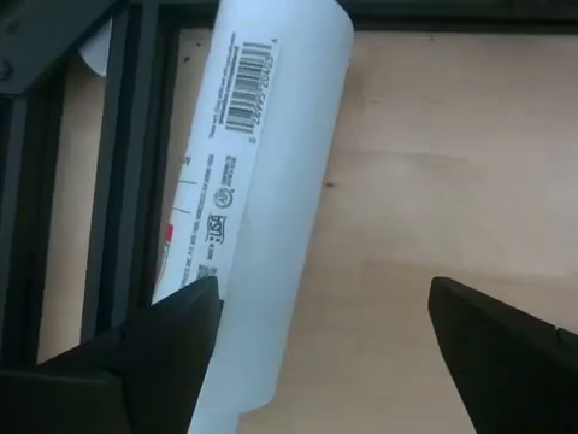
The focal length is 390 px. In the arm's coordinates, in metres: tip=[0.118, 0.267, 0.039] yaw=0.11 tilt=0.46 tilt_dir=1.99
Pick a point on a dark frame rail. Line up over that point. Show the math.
Dark frame rail: at (0, 205)
Going straight down, the gripper lands at: (340, 279)
Offset right in the picture ≈ -0.137 m
Offset up in the picture ≈ 0.030 m
Picture right, in the arm's axes = (cos(yaw), sin(yaw)) = (cos(0.11), sin(0.11)) = (0.994, 0.110)
Picture up, in the arm's axes = (-sin(yaw), cos(yaw)) = (-0.110, 0.994)
Move = offset right * picture right + offset up * picture up = -0.137 * (0.994, 0.110) + 0.030 * (-0.110, 0.994) = (-0.139, 0.015) m
Target = tip + move = (0.118, 0.267) + (-0.139, 0.015) = (-0.021, 0.282) m
Length of the move = sqrt((-0.139)^2 + 0.015^2) = 0.140 m
Lined up before moving (within 0.02 m)? 0.140 >= 0.02, so no
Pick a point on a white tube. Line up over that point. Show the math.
White tube: at (260, 194)
Going straight down, the gripper lands at: (340, 279)
Offset right in the picture ≈ -0.021 m
Offset up in the picture ≈ 0.026 m
Picture right, in the arm's axes = (cos(yaw), sin(yaw)) = (cos(0.11), sin(0.11)) = (0.994, 0.110)
Picture up, in the arm's axes = (-sin(yaw), cos(yaw)) = (-0.110, 0.994)
Move = offset right * picture right + offset up * picture up = -0.021 * (0.994, 0.110) + 0.026 * (-0.110, 0.994) = (-0.024, 0.024) m
Target = tip + move = (0.118, 0.267) + (-0.024, 0.024) = (0.094, 0.291) m
Length of the move = sqrt((-0.024)^2 + 0.024^2) = 0.034 m
Lined up before moving (within 0.02 m)? 0.034 >= 0.02, so no
